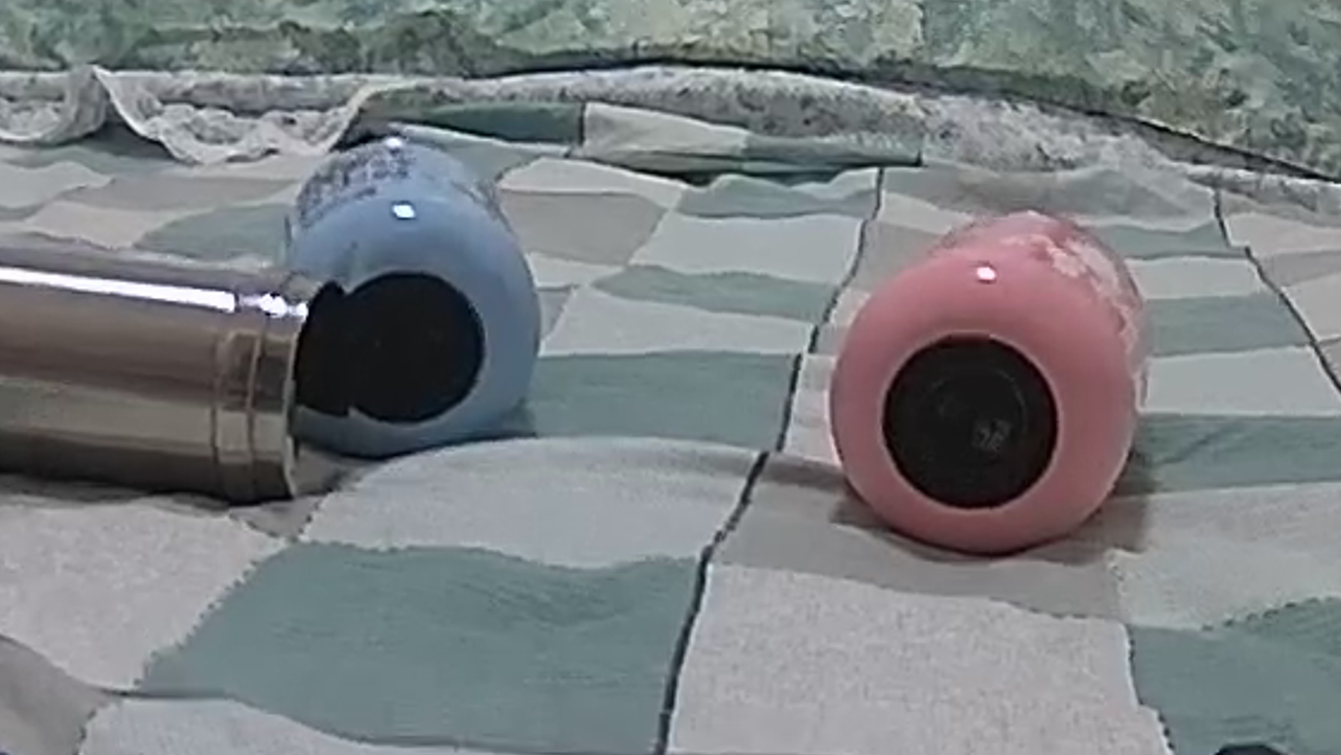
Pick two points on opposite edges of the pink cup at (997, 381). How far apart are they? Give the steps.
Physical size ~ 7.9 cm
Endpoints: (840, 352), (1136, 407)
Size in the image = sqrt((1136 - 840)**2 + (407 - 352)**2) = 301 px
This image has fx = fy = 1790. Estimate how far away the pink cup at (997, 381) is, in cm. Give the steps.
Distance = focal length * physical size / size in the image = 1790 * 7.9 / 301 = 47.0 cm
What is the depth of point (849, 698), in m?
0.350
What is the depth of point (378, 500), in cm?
45.6
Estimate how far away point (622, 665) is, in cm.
36.4
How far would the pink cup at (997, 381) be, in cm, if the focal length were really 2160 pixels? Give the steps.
Distance = focal length * physical size / size in the image = 2160 * 7.9 / 301 = 56.7 cm
